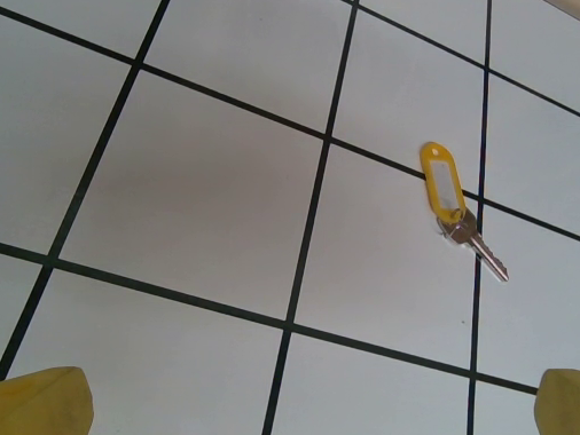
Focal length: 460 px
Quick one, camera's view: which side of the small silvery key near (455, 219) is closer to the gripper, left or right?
Left.

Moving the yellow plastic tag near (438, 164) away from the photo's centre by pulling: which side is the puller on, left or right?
Right.

